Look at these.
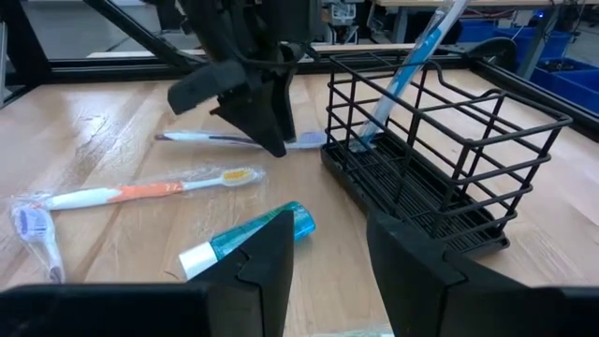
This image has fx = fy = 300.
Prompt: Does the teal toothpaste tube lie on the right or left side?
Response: Left.

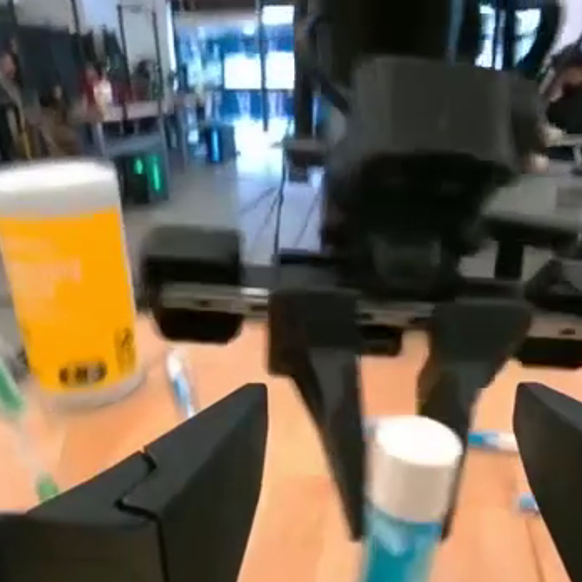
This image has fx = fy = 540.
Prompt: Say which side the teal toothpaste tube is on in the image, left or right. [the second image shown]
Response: Right.

